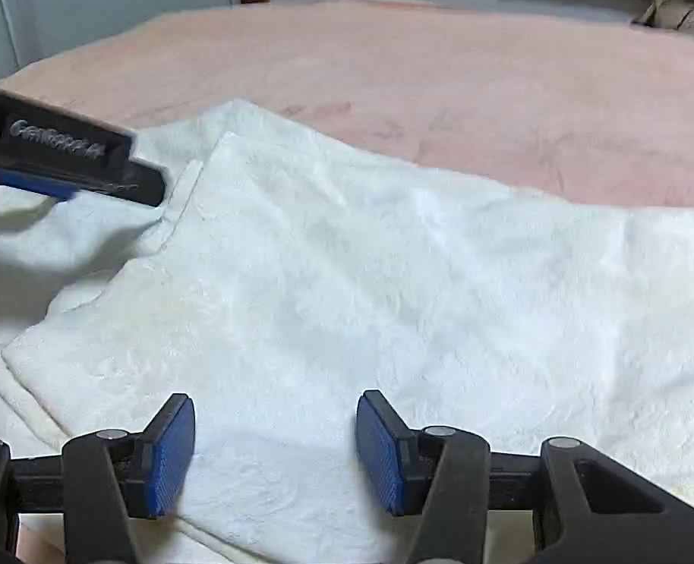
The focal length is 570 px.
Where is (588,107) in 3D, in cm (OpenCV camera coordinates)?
(14.2, -10.0, 29.7)

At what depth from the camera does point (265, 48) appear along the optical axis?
0.455 meters

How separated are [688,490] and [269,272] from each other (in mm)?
126

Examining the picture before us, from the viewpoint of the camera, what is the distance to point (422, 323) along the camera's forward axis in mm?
151

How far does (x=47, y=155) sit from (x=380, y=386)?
4.67 inches

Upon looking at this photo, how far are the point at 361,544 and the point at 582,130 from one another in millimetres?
240

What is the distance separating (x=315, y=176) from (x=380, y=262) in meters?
0.049

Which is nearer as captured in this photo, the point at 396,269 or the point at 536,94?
the point at 396,269

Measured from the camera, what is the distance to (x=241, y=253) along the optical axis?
170 millimetres

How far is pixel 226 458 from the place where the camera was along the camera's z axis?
12.0 cm

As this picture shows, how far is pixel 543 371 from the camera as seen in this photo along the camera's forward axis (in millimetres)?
137

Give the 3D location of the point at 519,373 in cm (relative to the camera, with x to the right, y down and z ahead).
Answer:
(4.4, 2.3, 13.7)

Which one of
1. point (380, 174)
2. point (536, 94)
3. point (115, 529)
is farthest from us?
point (536, 94)

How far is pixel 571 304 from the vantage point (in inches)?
5.98

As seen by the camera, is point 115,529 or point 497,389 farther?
point 497,389

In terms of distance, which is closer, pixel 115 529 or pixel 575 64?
pixel 115 529

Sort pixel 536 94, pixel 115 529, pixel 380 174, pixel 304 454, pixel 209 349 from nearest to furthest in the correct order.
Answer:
pixel 115 529 < pixel 304 454 < pixel 209 349 < pixel 380 174 < pixel 536 94

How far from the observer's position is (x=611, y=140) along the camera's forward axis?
25.9cm

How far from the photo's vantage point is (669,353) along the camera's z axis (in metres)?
0.135

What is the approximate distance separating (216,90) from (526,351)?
298 mm

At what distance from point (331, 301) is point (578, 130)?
0.187 metres

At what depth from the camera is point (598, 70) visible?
36.2 centimetres

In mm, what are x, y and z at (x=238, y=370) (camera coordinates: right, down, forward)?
(-27, 22, 138)
